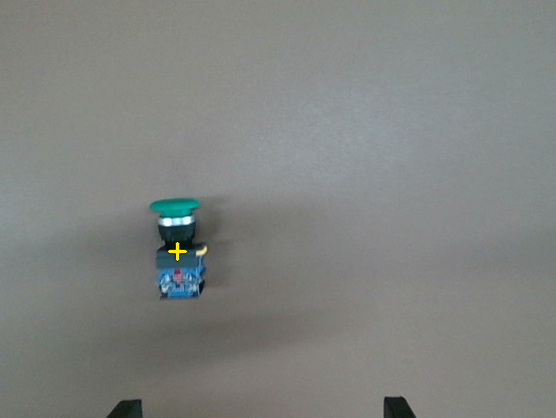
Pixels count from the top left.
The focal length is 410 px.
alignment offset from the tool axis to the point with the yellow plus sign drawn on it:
3 inches left / 2 inches up.
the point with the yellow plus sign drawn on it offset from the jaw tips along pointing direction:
7 inches.
